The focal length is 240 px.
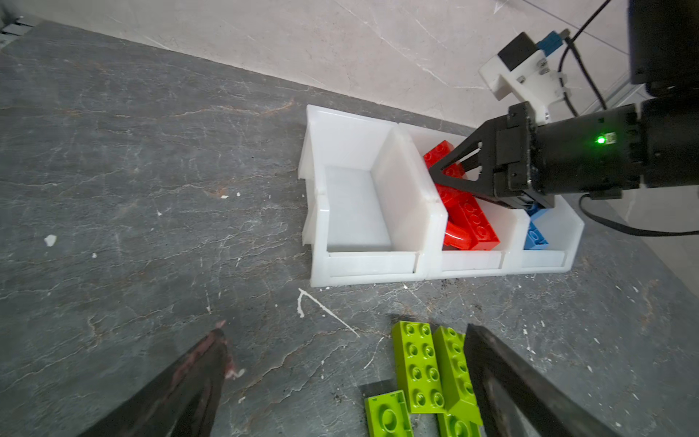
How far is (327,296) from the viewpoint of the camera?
23.8 centimetres

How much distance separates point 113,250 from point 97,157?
108 mm

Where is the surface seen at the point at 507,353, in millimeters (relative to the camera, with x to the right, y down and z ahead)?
(48, 41, 73)

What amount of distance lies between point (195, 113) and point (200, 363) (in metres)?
0.33

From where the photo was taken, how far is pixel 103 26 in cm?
38.0

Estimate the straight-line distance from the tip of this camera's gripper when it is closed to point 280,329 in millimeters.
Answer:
138

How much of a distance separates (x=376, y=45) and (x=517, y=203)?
0.38 meters

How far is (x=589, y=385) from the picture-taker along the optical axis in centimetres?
27.6

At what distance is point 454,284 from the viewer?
296mm

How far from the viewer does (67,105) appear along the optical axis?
0.27 meters

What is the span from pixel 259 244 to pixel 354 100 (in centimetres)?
34.3

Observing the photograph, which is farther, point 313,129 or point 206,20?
point 206,20

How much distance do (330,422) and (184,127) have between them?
0.34 meters

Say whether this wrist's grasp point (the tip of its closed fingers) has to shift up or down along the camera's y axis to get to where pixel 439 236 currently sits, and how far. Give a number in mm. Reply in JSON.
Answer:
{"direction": "up", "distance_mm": 24}

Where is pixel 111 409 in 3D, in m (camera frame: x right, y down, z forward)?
(-0.149, 0.119, 0.154)

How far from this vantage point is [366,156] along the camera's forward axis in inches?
13.29

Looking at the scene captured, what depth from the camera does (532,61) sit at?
0.22 metres

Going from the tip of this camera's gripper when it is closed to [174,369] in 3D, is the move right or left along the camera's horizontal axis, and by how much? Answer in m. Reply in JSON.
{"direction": "left", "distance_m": 0.053}

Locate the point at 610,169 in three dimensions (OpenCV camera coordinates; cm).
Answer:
(18.2, -2.4, 17.0)

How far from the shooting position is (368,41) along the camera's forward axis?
0.45 metres

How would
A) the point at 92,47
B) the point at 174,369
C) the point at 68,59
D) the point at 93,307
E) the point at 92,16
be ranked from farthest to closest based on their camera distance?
the point at 92,16 > the point at 92,47 > the point at 68,59 > the point at 93,307 > the point at 174,369

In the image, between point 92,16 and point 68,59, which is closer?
point 68,59

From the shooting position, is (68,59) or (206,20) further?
(206,20)

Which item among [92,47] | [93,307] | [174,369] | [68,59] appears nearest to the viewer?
[174,369]

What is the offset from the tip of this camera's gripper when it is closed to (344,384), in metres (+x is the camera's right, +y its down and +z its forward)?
(-0.003, 0.085, 0.107)

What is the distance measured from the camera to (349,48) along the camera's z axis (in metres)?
0.46

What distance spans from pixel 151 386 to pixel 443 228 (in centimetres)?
22.9
